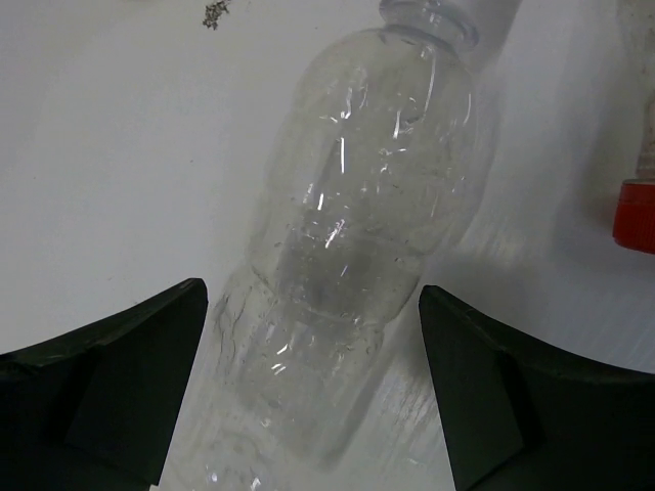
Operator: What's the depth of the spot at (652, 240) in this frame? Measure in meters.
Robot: 0.101 meters
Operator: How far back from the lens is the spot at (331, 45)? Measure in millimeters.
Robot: 173 millimeters
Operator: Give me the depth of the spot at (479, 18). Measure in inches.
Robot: 5.7 inches
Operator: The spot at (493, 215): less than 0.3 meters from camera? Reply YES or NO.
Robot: YES
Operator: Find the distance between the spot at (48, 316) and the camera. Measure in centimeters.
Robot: 28.3 centimeters
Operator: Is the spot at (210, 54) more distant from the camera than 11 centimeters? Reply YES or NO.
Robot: YES
